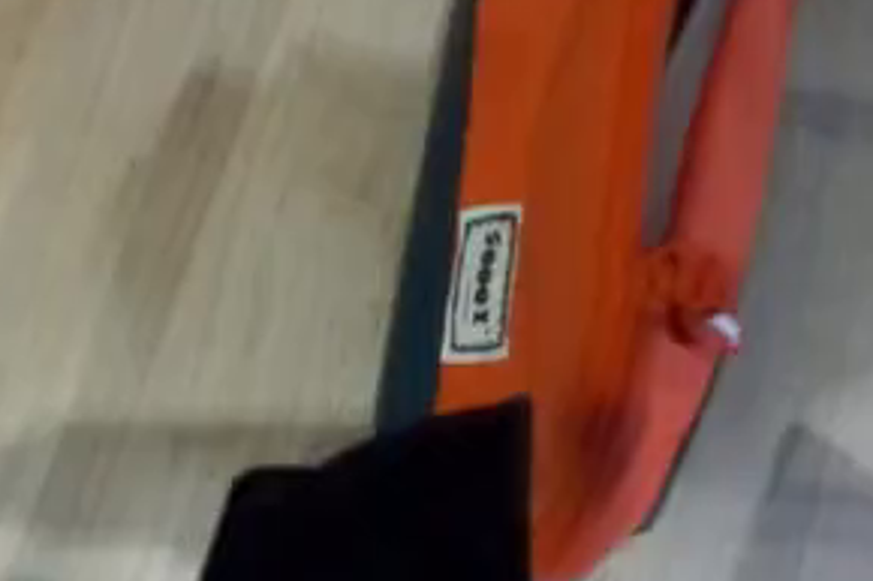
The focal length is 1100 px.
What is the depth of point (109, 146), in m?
0.29
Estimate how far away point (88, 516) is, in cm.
27.3
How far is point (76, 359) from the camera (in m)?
0.28
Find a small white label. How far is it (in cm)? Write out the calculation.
Position in the image: (489, 224)
Endpoints: (474, 362), (489, 206)
Size in the image = √((489 − 474)² + (362 − 206)²) = 157 px
Physical size ≈ 3.7 cm
Depth = focal length × physical size ÷ size in the image = 1100 × 3.7 ÷ 157 = 25.9 cm
